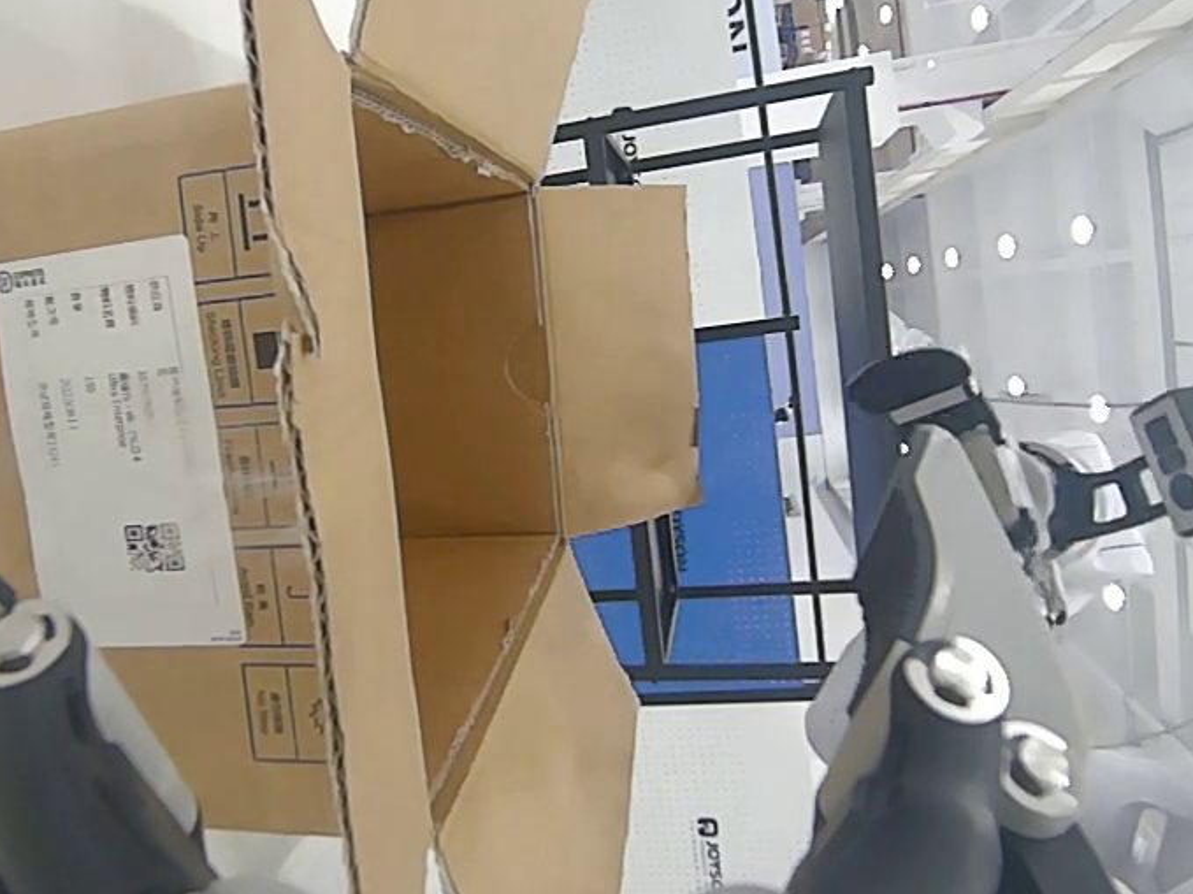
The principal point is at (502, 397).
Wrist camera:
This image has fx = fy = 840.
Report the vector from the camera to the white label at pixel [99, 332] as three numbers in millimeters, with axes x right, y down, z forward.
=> (-126, -22, 263)
